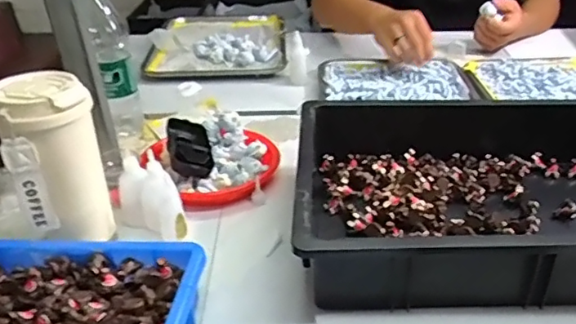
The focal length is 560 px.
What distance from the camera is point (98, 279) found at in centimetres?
52.3

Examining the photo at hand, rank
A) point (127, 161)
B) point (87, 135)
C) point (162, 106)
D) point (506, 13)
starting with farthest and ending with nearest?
point (506, 13), point (162, 106), point (127, 161), point (87, 135)

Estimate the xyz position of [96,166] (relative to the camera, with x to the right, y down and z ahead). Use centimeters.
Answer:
(-19.5, 0.6, 60.1)

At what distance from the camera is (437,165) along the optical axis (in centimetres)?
71.2

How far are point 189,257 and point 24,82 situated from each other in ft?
0.754

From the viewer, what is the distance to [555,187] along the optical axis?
2.329 feet

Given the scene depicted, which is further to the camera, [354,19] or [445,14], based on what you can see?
[445,14]

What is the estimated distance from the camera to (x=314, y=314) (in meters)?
0.520

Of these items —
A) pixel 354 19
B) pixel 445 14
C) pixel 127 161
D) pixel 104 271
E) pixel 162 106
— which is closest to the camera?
pixel 104 271

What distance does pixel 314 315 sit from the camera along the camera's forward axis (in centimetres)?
51.9

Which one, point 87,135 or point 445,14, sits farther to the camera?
point 445,14

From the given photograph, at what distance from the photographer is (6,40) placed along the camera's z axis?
1.706m

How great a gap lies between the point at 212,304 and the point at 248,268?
6.1 cm

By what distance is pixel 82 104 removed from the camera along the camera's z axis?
22.31 inches

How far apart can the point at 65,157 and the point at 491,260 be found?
413mm

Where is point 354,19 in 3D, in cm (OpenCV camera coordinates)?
(14.2, -29.9, 120.1)

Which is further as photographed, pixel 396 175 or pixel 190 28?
pixel 190 28

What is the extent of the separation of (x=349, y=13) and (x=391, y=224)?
71.4 cm

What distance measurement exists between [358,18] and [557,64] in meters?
0.405

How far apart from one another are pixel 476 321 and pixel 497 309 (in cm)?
2.2

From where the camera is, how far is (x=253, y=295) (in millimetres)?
561

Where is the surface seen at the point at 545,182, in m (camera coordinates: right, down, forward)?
(0.341, 0.026, 0.714)

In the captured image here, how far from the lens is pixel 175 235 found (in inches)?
24.74
